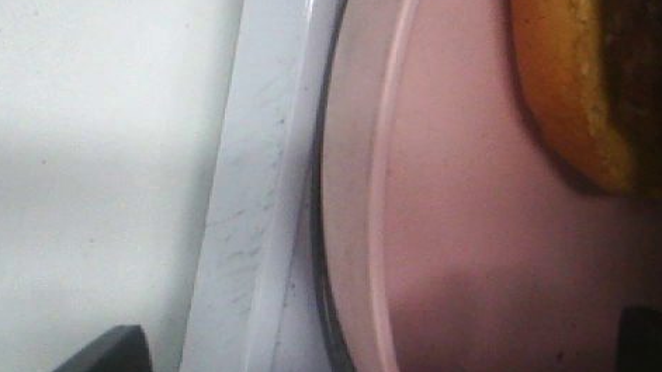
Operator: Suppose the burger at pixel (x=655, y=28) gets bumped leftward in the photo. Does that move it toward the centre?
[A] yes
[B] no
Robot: [A]
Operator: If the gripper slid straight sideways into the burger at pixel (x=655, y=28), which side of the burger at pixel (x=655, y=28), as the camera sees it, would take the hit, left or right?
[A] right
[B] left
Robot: [B]
